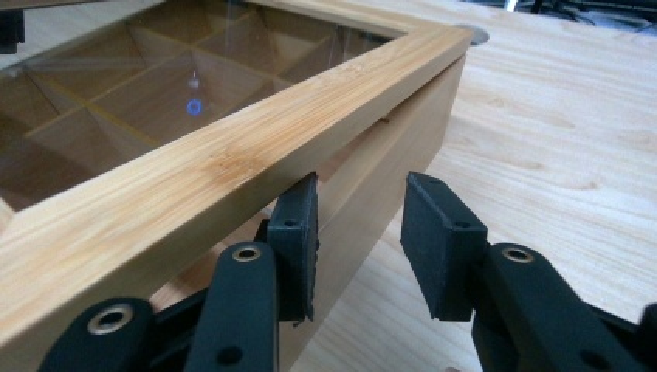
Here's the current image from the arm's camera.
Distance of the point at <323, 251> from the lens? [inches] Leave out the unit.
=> 4.4
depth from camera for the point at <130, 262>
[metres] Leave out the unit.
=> 0.062
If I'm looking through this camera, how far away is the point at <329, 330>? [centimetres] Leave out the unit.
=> 16.6
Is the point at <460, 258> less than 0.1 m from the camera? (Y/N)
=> Y
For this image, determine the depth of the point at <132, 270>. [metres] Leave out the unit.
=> 0.063
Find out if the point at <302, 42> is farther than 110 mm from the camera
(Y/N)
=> Y
